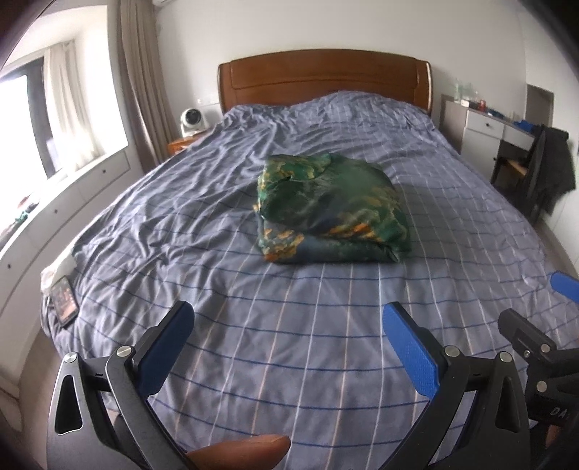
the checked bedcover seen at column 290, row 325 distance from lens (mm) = 251
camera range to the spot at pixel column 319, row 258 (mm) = 326
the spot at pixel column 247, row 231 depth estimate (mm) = 398
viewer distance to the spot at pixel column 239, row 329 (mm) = 252
